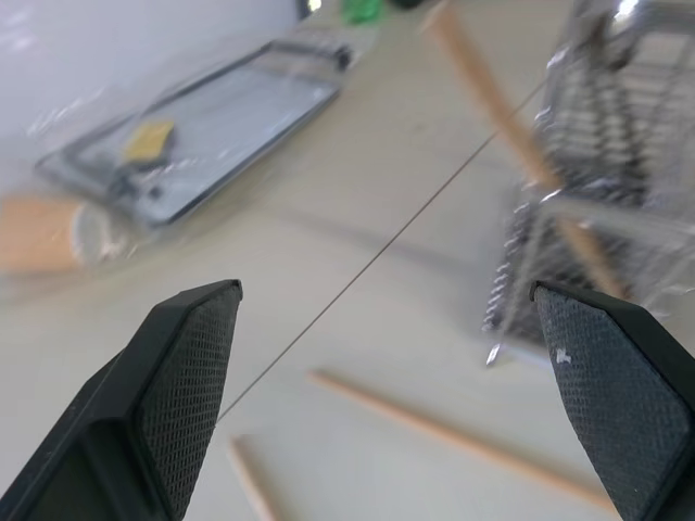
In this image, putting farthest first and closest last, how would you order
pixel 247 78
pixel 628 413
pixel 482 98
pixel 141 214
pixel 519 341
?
pixel 247 78 → pixel 141 214 → pixel 519 341 → pixel 482 98 → pixel 628 413

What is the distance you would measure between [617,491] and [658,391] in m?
0.022

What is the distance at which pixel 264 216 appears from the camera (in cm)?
38.9

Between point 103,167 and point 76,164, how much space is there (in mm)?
33

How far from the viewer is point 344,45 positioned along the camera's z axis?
512 mm

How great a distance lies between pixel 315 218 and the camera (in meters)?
0.380

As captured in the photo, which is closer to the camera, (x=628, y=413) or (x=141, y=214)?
(x=628, y=413)

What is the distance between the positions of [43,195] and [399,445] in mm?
366

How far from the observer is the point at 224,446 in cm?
25.9

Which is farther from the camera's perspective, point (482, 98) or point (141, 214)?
point (141, 214)

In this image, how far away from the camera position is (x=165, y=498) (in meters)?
0.064

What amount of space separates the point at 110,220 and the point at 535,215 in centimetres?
34.6

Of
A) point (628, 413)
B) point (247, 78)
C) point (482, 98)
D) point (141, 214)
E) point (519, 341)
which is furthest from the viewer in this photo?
point (247, 78)

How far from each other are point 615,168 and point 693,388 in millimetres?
284

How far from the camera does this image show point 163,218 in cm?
36.9

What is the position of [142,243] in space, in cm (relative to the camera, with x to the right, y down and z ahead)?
(-18.3, -1.7, 38.2)

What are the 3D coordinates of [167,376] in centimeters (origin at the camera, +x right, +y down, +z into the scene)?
(-2.7, 1.7, 6.4)

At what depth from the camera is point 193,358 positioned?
0.074 m

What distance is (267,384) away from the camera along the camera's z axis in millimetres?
284

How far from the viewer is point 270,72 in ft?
1.785

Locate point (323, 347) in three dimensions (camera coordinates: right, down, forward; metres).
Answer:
(-0.017, 0.059, 0.297)

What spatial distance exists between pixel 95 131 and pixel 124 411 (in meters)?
0.500

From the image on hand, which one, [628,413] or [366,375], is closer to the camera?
[628,413]
